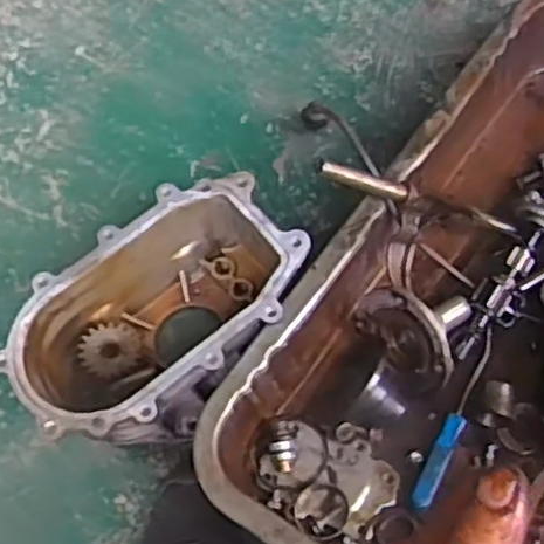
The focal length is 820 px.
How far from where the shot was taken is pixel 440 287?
0.82 m

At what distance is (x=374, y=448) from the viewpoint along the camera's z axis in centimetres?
76.0

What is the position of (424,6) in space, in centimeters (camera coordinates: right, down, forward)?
(17.7, -30.5, 95.7)

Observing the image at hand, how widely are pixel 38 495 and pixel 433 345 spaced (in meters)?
0.40

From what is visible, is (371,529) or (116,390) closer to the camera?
(371,529)

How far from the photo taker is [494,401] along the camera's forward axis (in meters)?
0.74

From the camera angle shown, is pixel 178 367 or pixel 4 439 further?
pixel 4 439

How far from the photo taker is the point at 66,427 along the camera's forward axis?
0.69 metres

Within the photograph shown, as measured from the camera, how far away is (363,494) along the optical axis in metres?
0.74

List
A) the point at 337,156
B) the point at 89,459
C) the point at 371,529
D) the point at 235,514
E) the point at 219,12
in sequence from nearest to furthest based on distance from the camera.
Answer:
the point at 235,514, the point at 371,529, the point at 89,459, the point at 337,156, the point at 219,12

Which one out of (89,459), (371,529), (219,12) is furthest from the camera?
(219,12)

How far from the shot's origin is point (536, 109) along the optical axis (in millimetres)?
886

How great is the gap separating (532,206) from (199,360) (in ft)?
1.13

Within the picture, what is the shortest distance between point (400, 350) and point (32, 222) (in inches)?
16.03

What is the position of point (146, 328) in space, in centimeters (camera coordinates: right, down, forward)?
(-12.2, 5.7, 83.2)

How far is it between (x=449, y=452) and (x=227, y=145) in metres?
0.43

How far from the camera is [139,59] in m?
1.00

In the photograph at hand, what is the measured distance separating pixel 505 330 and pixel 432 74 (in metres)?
0.31

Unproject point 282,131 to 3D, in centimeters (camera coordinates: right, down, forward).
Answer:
(1.4, -15.4, 93.1)

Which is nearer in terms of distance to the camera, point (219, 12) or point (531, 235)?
point (531, 235)

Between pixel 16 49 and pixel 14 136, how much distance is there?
0.12 metres

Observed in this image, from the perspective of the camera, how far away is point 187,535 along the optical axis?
717mm

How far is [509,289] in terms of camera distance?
77.7cm
